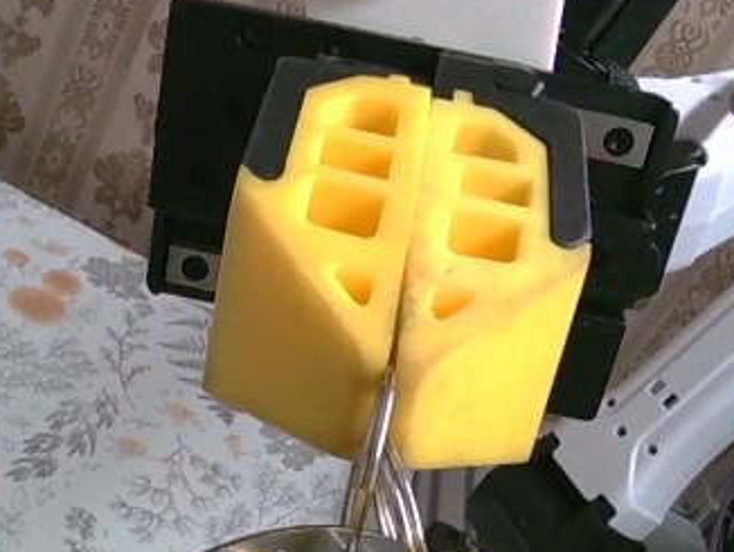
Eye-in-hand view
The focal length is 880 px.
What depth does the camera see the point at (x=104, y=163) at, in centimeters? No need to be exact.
79 centimeters.
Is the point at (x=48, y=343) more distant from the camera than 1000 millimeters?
No.
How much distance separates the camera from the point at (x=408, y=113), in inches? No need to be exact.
5 inches.
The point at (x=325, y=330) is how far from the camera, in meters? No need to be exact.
0.10 meters.
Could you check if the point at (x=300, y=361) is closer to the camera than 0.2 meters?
Yes.
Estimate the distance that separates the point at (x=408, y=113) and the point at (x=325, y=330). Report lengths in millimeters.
46 millimeters.
